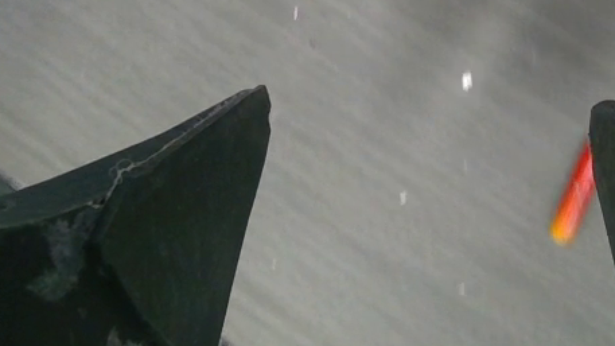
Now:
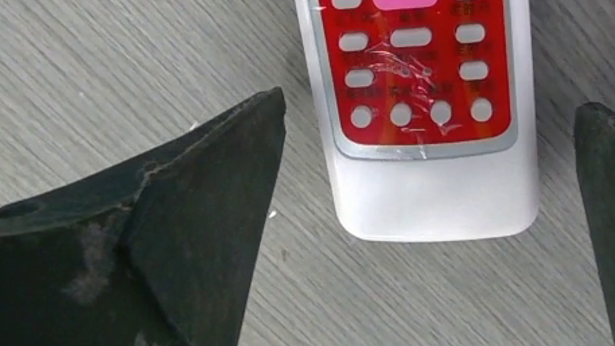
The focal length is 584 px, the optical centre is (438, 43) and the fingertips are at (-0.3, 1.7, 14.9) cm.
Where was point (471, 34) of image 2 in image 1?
out of view
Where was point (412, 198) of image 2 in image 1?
out of view
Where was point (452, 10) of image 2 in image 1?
out of view
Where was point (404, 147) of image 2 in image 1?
out of view
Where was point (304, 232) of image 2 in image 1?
[318, 19]
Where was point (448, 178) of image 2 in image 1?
out of view
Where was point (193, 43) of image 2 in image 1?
out of view
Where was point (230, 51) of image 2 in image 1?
out of view
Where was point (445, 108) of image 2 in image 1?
out of view
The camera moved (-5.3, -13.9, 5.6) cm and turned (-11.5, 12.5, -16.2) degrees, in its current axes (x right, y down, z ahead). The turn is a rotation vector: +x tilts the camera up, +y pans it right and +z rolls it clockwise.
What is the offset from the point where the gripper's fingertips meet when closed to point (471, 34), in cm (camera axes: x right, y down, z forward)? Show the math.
Match in image 1: out of view, so can't triangulate
Depth ≈ 13.1 cm
Right of the camera = (x − centre x) × depth ÷ focal length = (471 − 438) × 13.1 ÷ 584 = 0.7 cm
Down from the camera = (y − centre y) × depth ÷ focal length = (34 − 43) × 13.1 ÷ 584 = -0.2 cm
Offset = (right, down, depth) − fingertips = (0.7, -0.2, 13.1) − (-0.3, 1.7, 14.9) = (1.0, -1.9, -1.8) cm
If I closed now, would that point be between the fingertips? no
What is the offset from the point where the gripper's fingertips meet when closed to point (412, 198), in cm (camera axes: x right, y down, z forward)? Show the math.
Match in image 1: out of view, so can't triangulate
Depth ≈ 14.9 cm
Right of the camera = (x − centre x) × depth ÷ focal length = (412 − 438) × 14.9 ÷ 584 = -0.7 cm
Down from the camera = (y − centre y) × depth ÷ focal length = (198 − 43) × 14.9 ÷ 584 = 4.0 cm
Offset = (right, down, depth) − fingertips = (-0.7, 4.0, 14.9) − (-0.3, 1.7, 14.9) = (-0.4, 2.3, 0.0) cm
If I closed now, would that point be between the fingertips? maybe
